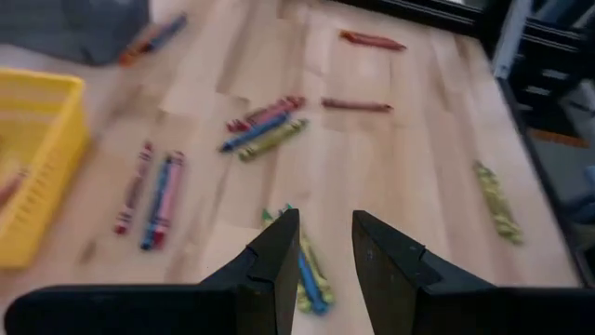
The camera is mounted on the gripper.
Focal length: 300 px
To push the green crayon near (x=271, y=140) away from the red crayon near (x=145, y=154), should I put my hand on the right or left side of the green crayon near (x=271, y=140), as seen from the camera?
left
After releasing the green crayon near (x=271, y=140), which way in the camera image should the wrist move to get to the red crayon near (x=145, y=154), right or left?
left
